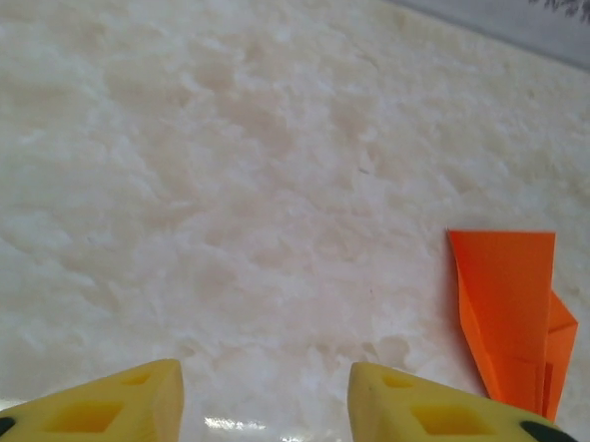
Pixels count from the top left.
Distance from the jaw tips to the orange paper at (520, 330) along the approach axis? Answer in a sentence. The forward distance from the fingertips along the gripper's pointing direction to the orange paper is 16.2 cm.
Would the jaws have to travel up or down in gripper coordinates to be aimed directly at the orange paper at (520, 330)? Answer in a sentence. In gripper coordinates, pointing straight at the orange paper at (520, 330) requires the gripper to move down.
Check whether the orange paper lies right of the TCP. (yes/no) Yes.
